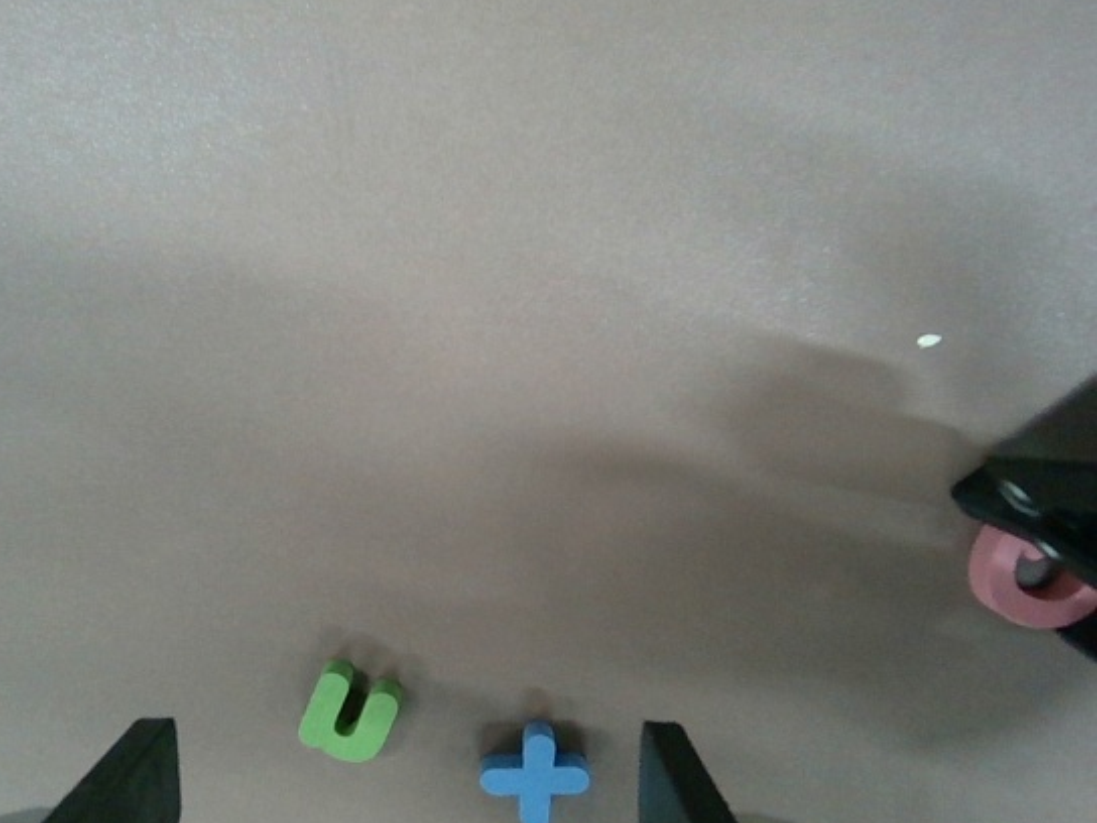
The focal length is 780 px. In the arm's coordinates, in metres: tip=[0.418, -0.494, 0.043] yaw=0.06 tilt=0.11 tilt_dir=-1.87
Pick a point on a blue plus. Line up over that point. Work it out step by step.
Blue plus: pixel (543, 773)
Spot straight below the gripper: (428, 659)
Gap right in the picture ≈ 0.031 m
Gap up in the picture ≈ -0.031 m
Picture right, in the arm's axes = (cos(yaw), sin(yaw)) = (cos(0.06), sin(0.06)) = (0.998, 0.060)
Picture up, in the arm's axes = (-sin(yaw), cos(yaw)) = (-0.060, 0.998)
Move = gap right × picture right + gap up × picture up = 0.031 × (0.998, 0.060) + (-0.031) × (-0.060, 0.998) = (0.033, -0.029) m
Goal = tip + move = (0.418, -0.494) + (0.033, -0.029) = (0.451, -0.523) m
Distance to move = √(0.033² + (-0.029)²) = 0.044 m
Already lined up (within 0.02 m)? 0.044 ≥ 0.02, so no
